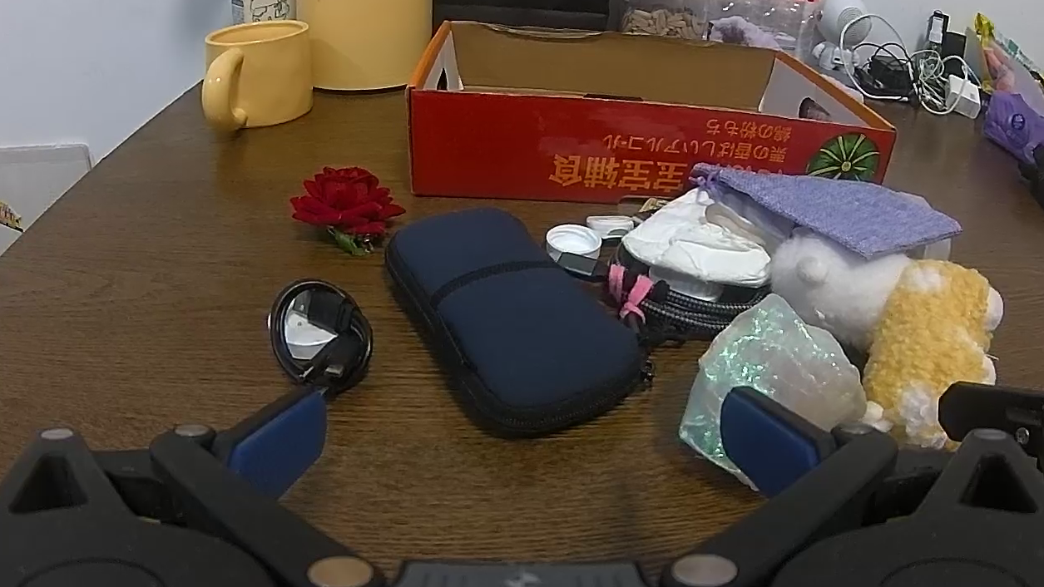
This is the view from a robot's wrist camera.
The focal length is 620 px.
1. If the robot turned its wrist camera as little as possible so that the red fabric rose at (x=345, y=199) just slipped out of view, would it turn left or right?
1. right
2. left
1
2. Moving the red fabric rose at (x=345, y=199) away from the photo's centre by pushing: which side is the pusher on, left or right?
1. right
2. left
1
